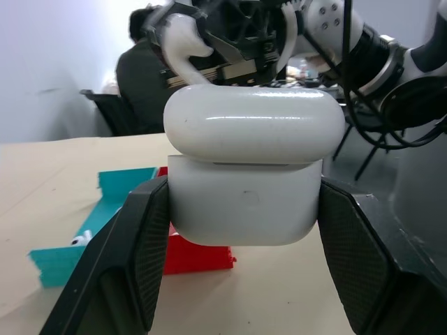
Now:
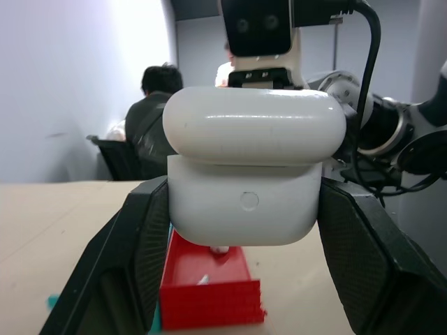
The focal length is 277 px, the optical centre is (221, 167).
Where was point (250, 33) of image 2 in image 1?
out of view
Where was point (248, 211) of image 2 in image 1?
moved
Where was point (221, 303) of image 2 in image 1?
[191, 253]
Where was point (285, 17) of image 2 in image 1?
out of view
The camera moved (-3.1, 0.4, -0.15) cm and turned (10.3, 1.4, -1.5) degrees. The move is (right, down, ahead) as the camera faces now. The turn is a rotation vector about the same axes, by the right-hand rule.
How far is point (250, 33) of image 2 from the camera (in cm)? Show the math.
Match in image 1: out of view, so can't triangulate
Estimated depth ≈ 17.4 cm
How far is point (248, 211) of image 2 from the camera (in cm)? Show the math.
Match in image 1: it moved, so can't triangulate
Estimated depth ≈ 8.7 cm
